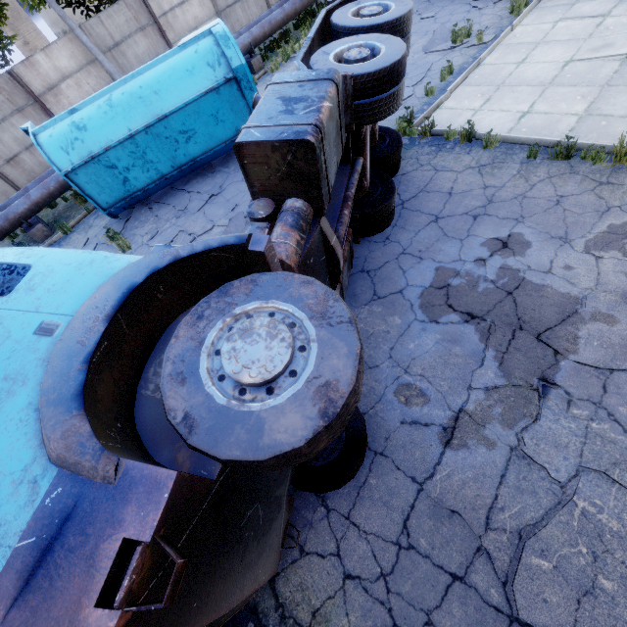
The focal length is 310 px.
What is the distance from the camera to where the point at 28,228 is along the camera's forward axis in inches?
429

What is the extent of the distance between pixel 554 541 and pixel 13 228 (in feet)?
50.2

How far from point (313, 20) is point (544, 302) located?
1865 centimetres

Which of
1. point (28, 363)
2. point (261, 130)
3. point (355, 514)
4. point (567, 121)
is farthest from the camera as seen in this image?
point (567, 121)

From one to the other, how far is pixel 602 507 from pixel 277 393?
3.53m

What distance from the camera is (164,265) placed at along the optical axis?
2.26 m

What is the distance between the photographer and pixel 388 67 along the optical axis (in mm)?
3785

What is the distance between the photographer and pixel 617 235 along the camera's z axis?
4.48m

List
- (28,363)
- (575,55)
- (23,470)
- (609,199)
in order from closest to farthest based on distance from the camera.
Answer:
(23,470) < (28,363) < (609,199) < (575,55)

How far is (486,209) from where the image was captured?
5508 mm

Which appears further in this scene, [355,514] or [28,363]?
[355,514]

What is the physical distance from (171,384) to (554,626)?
3750 millimetres

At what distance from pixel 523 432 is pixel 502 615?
5.60ft

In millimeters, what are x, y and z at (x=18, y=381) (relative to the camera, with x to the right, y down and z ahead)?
(-1864, 430, 1979)

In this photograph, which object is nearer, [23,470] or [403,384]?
[23,470]

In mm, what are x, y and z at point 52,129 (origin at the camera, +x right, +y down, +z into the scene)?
(-6728, -4733, 8078)

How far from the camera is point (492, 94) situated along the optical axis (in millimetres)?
7316

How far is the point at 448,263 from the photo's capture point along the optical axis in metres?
5.15

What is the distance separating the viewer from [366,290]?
538cm

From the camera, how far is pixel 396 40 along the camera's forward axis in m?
4.12

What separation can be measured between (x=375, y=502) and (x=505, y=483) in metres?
1.41

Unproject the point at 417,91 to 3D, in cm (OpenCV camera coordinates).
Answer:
(283, -601, 849)
